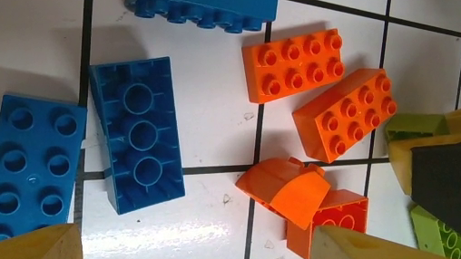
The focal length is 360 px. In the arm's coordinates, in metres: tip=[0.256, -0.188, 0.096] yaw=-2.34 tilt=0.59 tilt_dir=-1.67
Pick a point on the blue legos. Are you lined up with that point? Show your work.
Blue legos: at (142, 132)
Where the gripper would land: (120, 176)
Offset right in the picture ≈ 0.011 m
Offset up in the picture ≈ 0.019 m
Picture right, in the arm's axes = (cos(yaw), sin(yaw)) = (cos(-2.34), sin(-2.34)) = (-0.696, -0.718)
Picture up, in the arm's axes = (-sin(yaw), cos(yaw)) = (0.718, -0.696)
Move = offset right × picture right + offset up × picture up = 0.011 × (-0.696, -0.718) + 0.019 × (0.718, -0.696) = (0.006, -0.021) m
New position = tip + move = (0.256, -0.188) + (0.006, -0.021) = (0.262, -0.209) m
Length of the move = √(0.006² + (-0.021)²) = 0.022 m
Lined up (within 0.02 m)? 0.022 ≥ 0.02, so no
